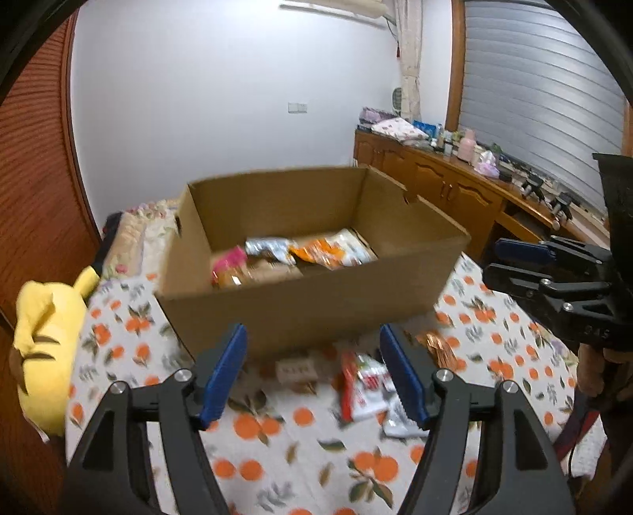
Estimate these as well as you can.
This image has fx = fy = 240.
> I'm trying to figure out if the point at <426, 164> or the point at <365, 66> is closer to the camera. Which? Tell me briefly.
The point at <426, 164>, it seems.
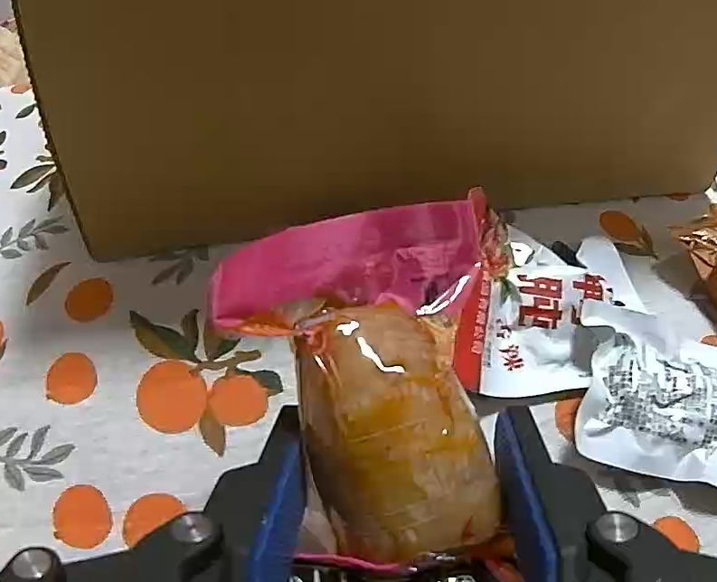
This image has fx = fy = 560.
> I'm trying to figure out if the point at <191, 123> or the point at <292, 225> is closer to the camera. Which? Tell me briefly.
The point at <191, 123>, it seems.
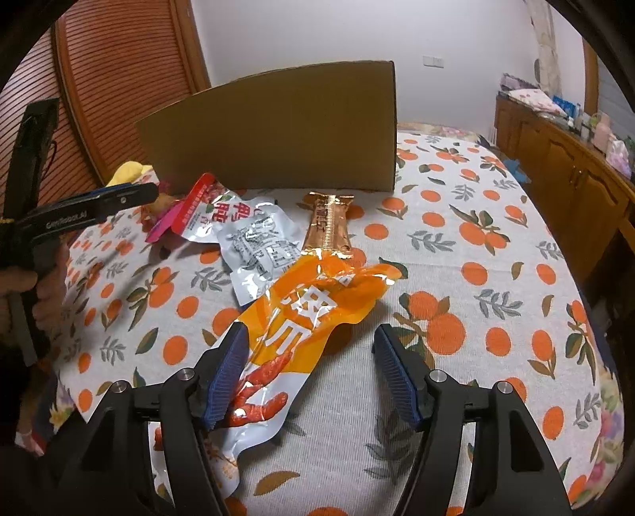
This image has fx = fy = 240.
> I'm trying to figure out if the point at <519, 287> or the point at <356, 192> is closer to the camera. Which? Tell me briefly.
The point at <519, 287>, it seems.
